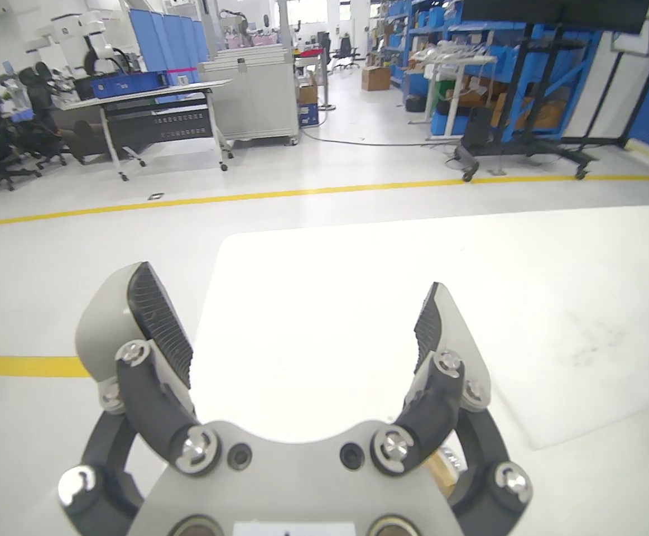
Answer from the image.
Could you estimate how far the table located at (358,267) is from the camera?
0.43 m.
